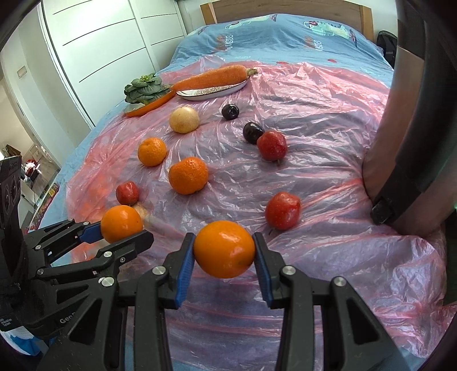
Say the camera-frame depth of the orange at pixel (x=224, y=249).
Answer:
3.7 inches
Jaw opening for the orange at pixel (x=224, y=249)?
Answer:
1.4 inches
